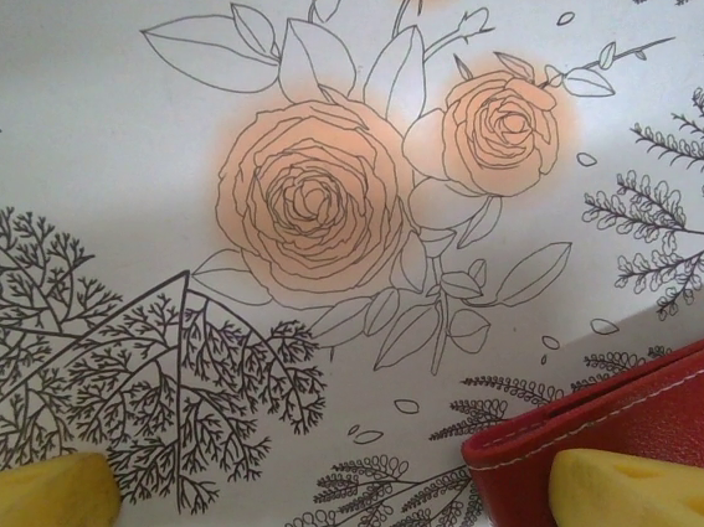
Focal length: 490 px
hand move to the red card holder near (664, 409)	Right by 2.5 inches, up by 0.4 inches, forward by 0.2 inches.
